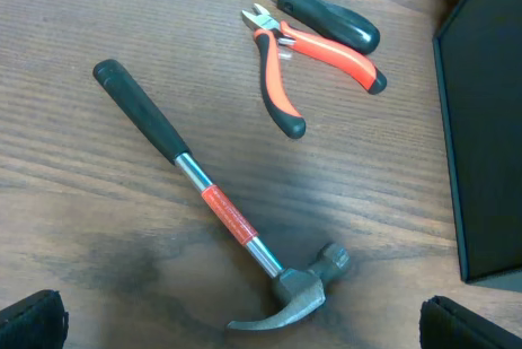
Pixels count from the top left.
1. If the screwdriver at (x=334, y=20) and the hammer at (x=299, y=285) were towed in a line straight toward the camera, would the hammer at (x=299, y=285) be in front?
yes
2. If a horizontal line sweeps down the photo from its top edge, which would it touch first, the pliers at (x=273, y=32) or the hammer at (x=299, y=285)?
the pliers
